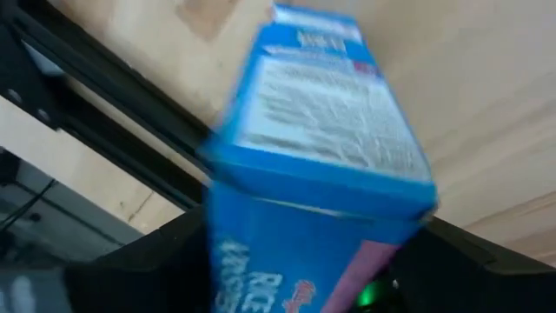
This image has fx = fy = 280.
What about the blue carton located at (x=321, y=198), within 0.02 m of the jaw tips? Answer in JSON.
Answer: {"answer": false}
